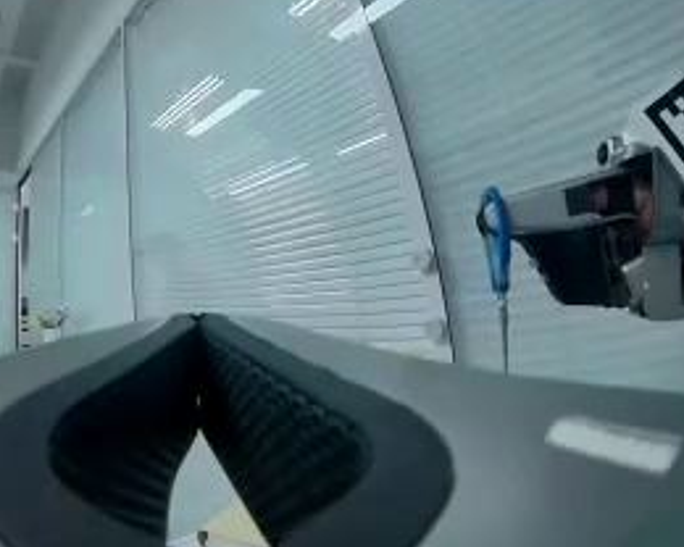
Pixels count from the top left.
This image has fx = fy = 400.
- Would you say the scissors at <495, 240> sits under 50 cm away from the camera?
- Yes.
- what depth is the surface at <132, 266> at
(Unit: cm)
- 133.2 cm.
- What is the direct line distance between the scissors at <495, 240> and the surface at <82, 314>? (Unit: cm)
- 197.7 cm.
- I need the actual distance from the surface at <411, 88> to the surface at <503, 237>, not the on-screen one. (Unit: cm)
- 43.5 cm.
